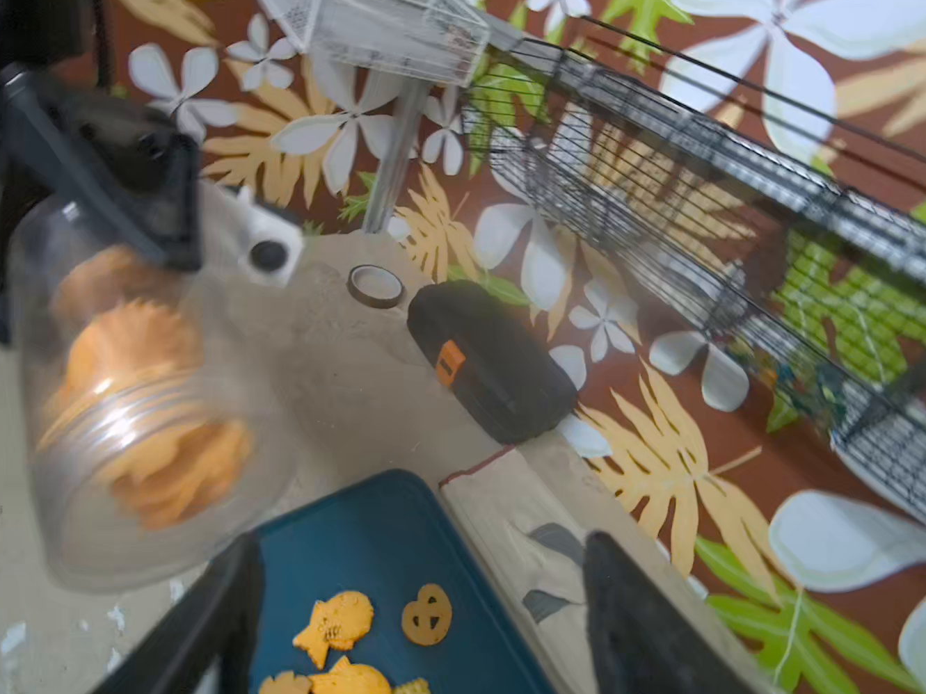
**Question:** Looking at this frame, how far are the fingertips from the blue tray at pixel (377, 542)? Round it. Say it as you would aloud.
**Answer:** thirty-nine centimetres

